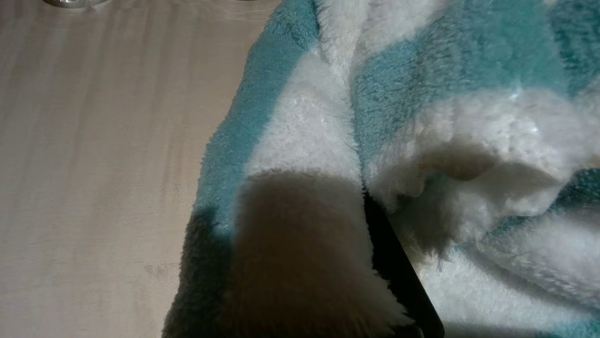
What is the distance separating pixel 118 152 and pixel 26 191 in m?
0.04

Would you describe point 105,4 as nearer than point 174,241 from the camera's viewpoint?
No

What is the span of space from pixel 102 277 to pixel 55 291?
1.7 cm

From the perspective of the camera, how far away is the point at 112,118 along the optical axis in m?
0.15

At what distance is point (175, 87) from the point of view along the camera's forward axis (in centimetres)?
15.5

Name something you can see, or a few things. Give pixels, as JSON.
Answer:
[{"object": "cloth", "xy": [426, 77]}]

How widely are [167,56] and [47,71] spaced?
57 mm

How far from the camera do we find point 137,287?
0.400 ft

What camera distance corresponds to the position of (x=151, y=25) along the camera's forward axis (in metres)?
0.17

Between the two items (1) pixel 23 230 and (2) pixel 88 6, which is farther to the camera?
(2) pixel 88 6

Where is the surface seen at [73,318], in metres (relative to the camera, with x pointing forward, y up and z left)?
(0.118, -0.054, 0.082)

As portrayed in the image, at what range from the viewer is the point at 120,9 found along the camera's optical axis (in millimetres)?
173

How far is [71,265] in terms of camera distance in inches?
4.91

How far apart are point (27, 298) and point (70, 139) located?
0.214 feet

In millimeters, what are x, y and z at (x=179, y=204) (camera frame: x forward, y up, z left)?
(134, -14, 48)

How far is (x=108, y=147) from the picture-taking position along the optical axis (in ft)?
0.47

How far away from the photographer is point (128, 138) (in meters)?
0.14
